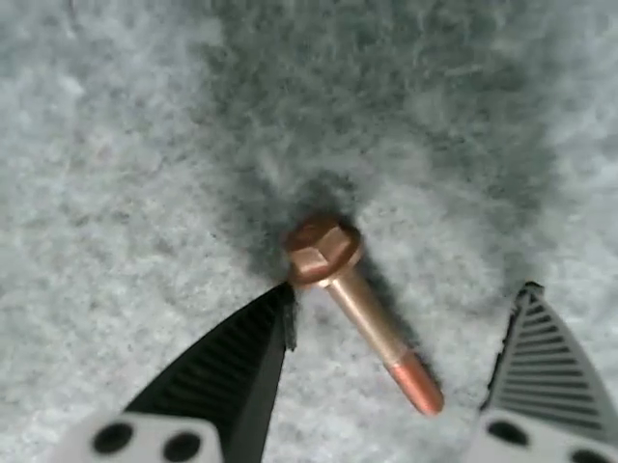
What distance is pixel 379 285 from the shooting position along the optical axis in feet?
0.418

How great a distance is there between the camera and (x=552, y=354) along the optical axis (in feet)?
0.298

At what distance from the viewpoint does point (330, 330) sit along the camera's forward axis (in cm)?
13.4

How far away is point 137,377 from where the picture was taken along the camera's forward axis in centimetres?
14.0

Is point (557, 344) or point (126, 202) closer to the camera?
point (557, 344)

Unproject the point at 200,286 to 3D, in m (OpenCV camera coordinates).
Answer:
(-0.032, 0.016, 0.127)

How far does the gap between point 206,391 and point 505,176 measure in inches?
3.57

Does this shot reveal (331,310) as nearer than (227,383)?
No

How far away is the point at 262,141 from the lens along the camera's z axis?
0.111 metres

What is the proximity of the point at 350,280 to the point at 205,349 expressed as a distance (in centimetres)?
4.1

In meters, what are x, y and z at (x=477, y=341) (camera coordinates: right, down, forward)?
(0.052, 0.034, 0.136)

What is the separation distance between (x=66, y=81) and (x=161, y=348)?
8.0 centimetres

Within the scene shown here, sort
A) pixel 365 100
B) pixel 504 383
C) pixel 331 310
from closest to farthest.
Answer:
pixel 504 383, pixel 365 100, pixel 331 310

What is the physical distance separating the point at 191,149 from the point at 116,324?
0.197ft

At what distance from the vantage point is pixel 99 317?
0.131m

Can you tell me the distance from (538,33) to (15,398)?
0.187 m

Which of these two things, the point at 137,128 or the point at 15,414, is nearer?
the point at 137,128

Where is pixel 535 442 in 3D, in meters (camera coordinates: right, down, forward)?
(0.035, 0.032, 0.067)

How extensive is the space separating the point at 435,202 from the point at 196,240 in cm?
6.7

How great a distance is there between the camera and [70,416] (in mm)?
147

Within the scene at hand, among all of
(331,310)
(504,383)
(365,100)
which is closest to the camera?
(504,383)

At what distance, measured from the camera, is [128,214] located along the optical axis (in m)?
0.118

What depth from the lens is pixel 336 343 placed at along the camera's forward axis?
0.136 metres
